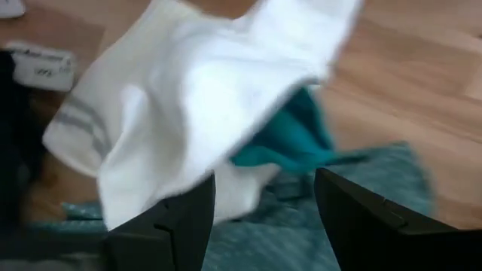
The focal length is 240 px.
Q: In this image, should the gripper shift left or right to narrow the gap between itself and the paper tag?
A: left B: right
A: A
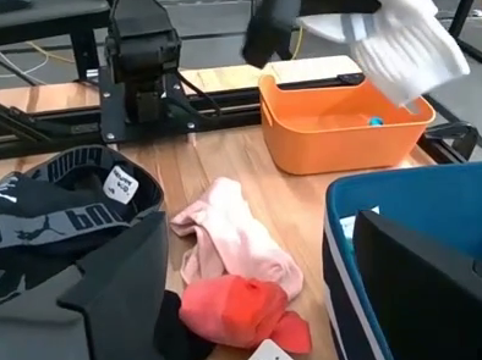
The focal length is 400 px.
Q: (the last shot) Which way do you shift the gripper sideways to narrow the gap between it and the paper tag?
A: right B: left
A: B
